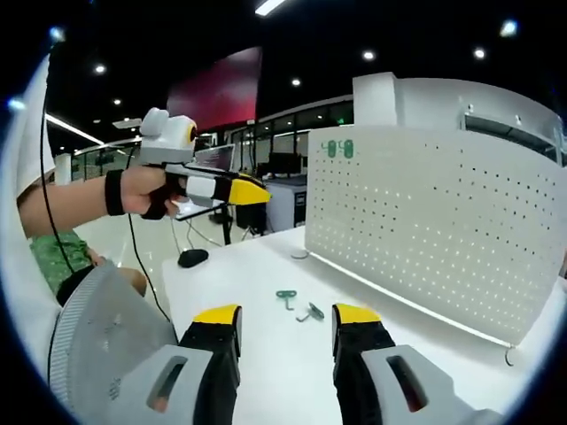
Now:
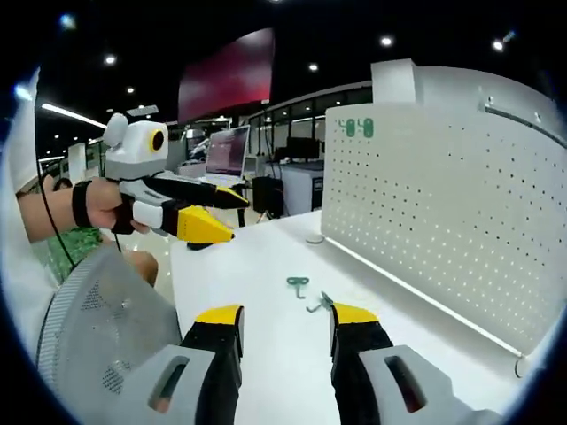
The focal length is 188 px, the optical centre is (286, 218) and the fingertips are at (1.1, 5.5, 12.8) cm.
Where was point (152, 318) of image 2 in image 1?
[148, 330]
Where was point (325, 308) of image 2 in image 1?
[314, 318]
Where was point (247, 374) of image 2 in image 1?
[244, 380]
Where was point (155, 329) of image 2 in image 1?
[152, 342]
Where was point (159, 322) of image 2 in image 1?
[155, 335]
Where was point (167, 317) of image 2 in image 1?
[163, 331]
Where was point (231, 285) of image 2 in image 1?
[222, 298]
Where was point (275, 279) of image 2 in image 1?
[263, 293]
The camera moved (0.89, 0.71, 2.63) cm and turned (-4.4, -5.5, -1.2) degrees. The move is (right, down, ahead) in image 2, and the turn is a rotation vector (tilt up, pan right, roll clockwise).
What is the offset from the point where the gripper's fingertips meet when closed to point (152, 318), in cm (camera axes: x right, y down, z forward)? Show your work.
Same point in image 1: (148, 330)
Lens distortion: too large to triangulate
Estimated depth ≈ 19.5 cm
Right of the camera ≈ -19.7 cm
Down from the camera ≈ 14.7 cm
Offset = (right, down, depth) - fingertips = (-19.7, 14.7, 19.5) - (1.1, 5.5, 12.8) = (-20.8, 9.2, 6.7) cm
Between the fingers? no
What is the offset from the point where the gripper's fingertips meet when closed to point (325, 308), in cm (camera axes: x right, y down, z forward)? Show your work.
Same point in image 1: (314, 318)
Lens distortion: too large to triangulate
Estimated depth ≈ 29.8 cm
Right of the camera ≈ 6.9 cm
Down from the camera ≈ 15.8 cm
Offset = (right, down, depth) - fingertips = (6.9, 15.8, 29.8) - (1.1, 5.5, 12.8) = (5.8, 10.3, 17.0) cm
Between the fingers? no
